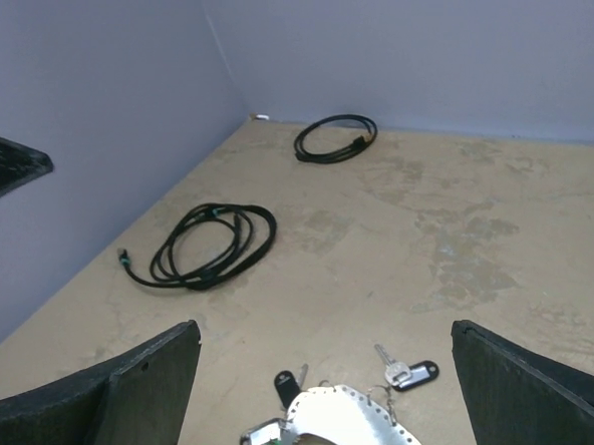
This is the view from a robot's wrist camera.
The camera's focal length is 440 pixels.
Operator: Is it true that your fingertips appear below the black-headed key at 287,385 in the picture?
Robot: no
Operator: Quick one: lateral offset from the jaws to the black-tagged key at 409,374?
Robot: right by 0.079m
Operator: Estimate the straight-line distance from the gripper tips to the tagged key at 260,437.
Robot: 0.319m
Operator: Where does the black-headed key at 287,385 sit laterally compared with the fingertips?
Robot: left by 0.043m
